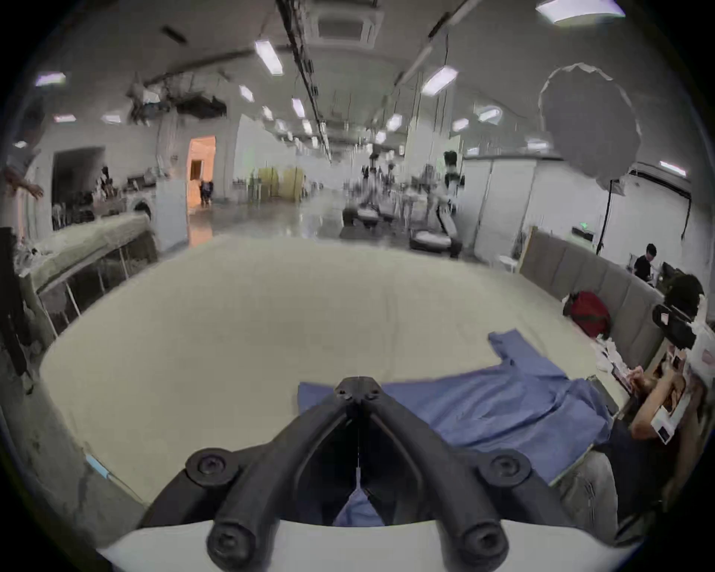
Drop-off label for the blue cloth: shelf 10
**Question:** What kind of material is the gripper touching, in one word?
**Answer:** Fabric

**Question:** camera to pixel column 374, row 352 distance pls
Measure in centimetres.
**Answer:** 39.7 cm

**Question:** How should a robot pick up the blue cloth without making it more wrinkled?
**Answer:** Pinch it gently by an edge or corner and lift it slowly so it hangs smoothly.

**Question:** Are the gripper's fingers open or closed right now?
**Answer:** The gripper's fingers are closed, with their tips together.

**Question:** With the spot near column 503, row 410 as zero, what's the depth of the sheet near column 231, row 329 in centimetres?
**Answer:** 10.6 cm

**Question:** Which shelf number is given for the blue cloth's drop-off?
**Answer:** Shelf 10

